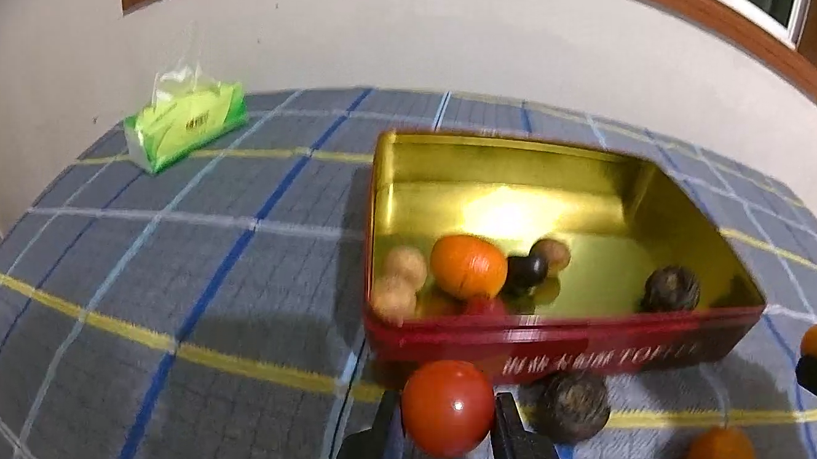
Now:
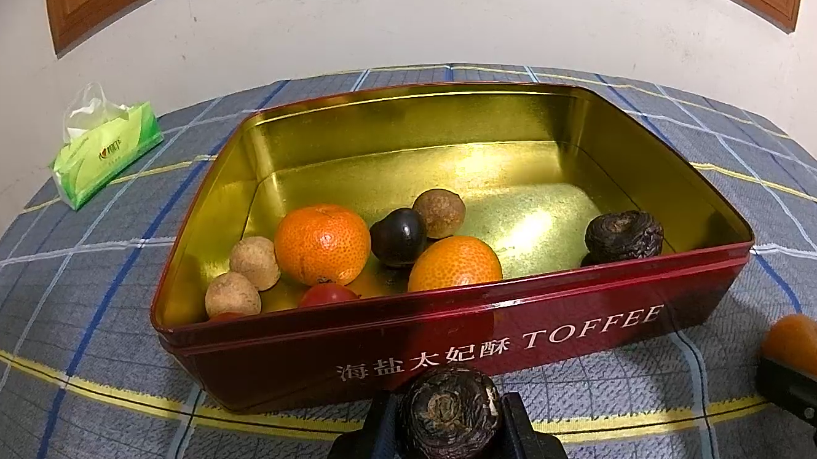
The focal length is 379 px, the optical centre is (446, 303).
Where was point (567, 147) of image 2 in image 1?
[629, 204]
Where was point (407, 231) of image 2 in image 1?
[536, 269]
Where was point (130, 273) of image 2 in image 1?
[246, 251]
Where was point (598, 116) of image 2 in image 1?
[658, 185]
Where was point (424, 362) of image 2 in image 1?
[559, 365]
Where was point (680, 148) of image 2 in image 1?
[713, 214]
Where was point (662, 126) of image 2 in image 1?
[700, 190]
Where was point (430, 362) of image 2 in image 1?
[562, 366]
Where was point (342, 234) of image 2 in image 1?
[492, 261]
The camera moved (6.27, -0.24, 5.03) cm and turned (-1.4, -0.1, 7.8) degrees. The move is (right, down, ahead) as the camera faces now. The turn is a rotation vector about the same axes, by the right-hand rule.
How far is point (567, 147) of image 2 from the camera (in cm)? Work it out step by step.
In image 1: (629, 204)
Lens distortion: too large to triangulate
Estimated depth ≈ 25.7 cm
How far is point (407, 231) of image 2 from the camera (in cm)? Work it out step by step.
In image 1: (536, 269)
Lens distortion: small
Corrected for the turn = (536, 269) rotated by (1.4, 0.1, -7.8) degrees = (531, 248)
Shift in x = 531 - 407 = 124 px
Pixels from centre = 531 - 446 = 85 px
Depth = (focal length * move right - pixels from centre * move ahead) / shift = (379 * 6.27 - 85 * 5.03) / 124 = (2376.33 - 427.55) / 124 = 1948.78 / 124 = 15.7 cm
